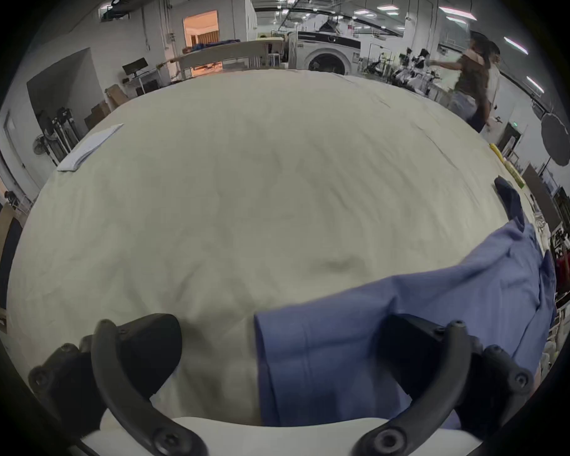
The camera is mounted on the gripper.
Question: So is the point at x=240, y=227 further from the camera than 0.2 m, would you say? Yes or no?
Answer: no

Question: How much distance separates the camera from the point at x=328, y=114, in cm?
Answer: 19.7 cm

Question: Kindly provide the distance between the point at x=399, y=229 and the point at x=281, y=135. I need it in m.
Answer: 0.134 m

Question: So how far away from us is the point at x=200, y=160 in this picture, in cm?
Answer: 13.3 cm

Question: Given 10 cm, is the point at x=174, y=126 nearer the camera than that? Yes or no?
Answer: no

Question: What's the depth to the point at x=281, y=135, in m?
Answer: 0.158 m

